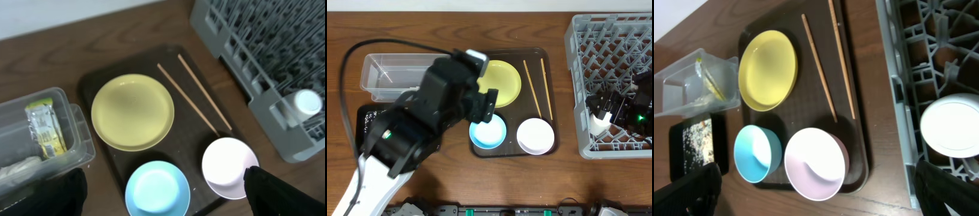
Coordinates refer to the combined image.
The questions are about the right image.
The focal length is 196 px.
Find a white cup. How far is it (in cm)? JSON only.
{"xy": [963, 127], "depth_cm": 17.2}
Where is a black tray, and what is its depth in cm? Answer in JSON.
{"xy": [698, 144], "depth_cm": 61.8}
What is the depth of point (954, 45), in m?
0.256
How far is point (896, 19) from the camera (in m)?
0.272
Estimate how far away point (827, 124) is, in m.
0.365
